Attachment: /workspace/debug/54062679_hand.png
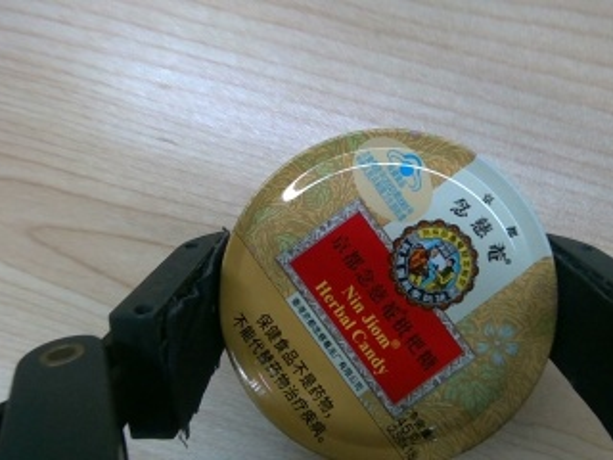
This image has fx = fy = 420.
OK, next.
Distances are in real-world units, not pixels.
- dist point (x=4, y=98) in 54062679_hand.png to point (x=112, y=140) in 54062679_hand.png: 0.032 metres
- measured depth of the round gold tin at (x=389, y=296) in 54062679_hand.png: 0.071 metres
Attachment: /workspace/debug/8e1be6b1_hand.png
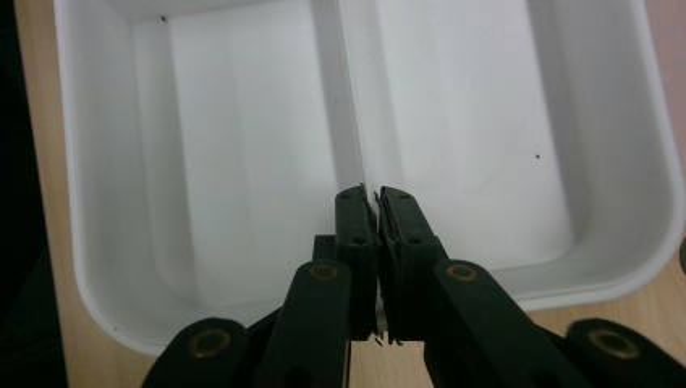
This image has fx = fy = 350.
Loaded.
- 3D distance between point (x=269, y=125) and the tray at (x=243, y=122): 0.013 metres
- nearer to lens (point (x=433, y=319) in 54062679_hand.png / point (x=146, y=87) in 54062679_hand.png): point (x=433, y=319) in 54062679_hand.png
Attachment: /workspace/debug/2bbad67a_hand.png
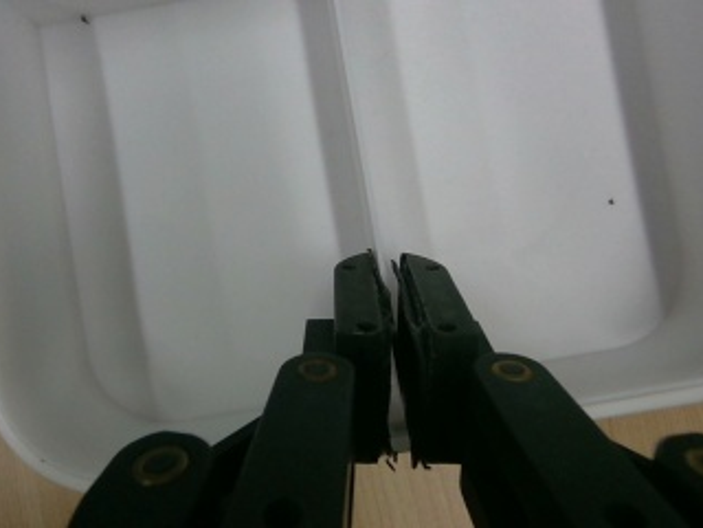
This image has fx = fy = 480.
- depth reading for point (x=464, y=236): 0.184 metres
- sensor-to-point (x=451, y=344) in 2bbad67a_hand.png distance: 0.078 metres
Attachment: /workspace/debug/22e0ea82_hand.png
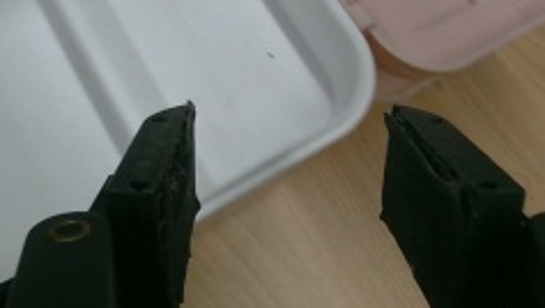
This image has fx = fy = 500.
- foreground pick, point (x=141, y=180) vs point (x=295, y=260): point (x=141, y=180)
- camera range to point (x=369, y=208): 0.284 metres
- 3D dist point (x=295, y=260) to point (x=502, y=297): 0.198 metres
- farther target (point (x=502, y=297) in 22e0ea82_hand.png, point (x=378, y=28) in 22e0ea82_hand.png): point (x=378, y=28) in 22e0ea82_hand.png
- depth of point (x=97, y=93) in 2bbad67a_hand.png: 0.187 metres
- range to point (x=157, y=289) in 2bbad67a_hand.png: 0.184 metres
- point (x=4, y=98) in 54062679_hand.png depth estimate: 0.121 metres
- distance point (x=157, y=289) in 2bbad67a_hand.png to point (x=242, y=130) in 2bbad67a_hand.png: 0.070 metres
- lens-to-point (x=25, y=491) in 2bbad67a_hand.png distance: 0.222 metres
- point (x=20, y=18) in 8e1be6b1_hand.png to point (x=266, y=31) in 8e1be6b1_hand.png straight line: 0.232 metres
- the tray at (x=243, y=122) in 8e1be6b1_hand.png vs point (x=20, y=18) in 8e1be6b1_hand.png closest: the tray at (x=243, y=122) in 8e1be6b1_hand.png
